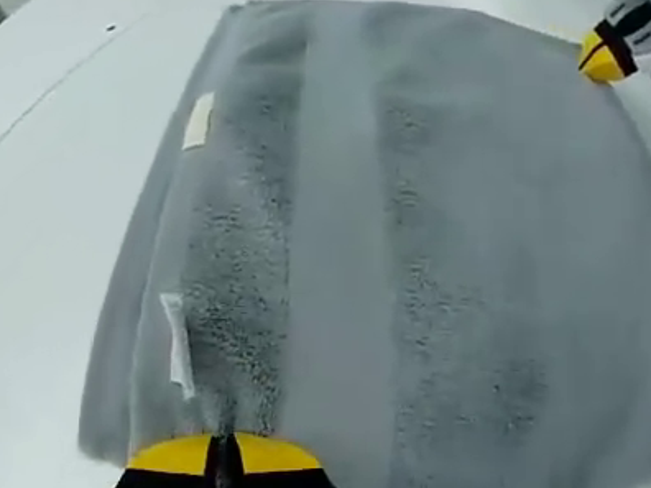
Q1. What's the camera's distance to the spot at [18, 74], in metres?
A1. Roughly 0.249 metres

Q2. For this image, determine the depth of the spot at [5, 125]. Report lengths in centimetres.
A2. Roughly 20.3 centimetres

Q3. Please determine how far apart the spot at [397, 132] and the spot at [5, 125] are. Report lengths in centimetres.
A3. Roughly 32.4 centimetres

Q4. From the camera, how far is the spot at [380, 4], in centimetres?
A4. Roughly 23.0 centimetres

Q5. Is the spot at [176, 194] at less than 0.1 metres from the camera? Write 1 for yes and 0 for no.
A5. 0

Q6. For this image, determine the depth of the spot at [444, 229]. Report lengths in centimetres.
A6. Roughly 14.0 centimetres

